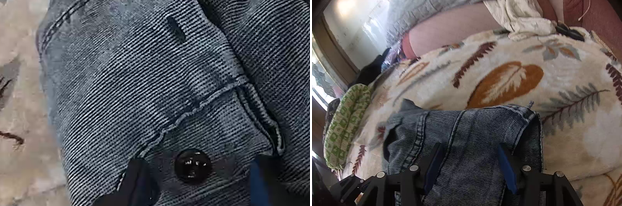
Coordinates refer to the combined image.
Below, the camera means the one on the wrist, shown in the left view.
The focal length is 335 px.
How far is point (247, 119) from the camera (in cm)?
10.9
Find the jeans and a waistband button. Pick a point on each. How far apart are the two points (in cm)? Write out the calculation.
Jeans: pixel (253, 88), depth ≈ 11.1 cm
Waistband button: pixel (192, 165), depth ≈ 11.0 cm
Difference across the image ≈ 3.3 cm
Depth difference = 11.1 − 11.0 = 0.1 cm
Straight-line distance = √(difference across the image² + depth difference²) = √(3.3² + 0.1²) = 3.3 cm
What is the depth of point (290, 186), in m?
0.099
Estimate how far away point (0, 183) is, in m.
0.160
